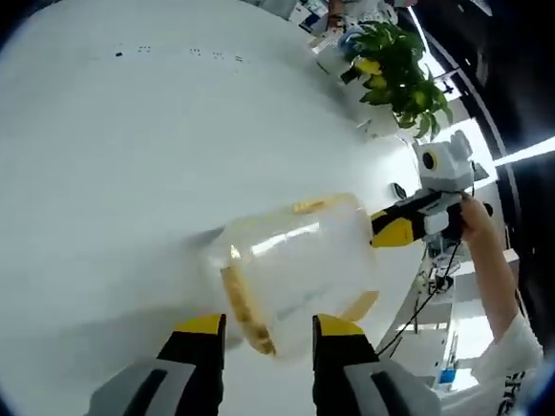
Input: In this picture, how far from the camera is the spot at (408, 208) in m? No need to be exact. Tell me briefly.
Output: 0.23 metres, roughly.
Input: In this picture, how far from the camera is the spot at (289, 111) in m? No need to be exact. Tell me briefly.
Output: Roughly 0.33 metres.
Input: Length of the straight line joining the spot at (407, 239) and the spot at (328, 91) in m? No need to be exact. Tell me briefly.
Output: Straight line: 0.48 metres.
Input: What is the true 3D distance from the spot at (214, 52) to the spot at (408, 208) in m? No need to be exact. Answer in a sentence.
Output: It comes to 0.40 metres.
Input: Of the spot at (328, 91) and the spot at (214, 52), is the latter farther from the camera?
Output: No.
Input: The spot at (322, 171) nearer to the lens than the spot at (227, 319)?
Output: No.
